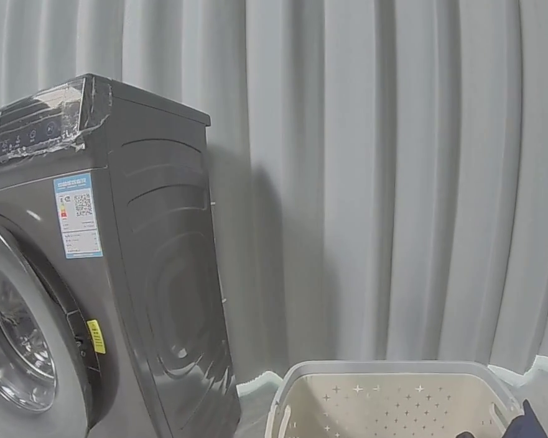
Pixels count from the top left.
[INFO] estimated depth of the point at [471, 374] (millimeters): 472
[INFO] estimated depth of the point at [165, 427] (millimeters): 481
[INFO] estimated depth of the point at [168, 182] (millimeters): 600
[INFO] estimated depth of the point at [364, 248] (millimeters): 886
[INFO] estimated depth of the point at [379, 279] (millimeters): 896
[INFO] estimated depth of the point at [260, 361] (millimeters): 1030
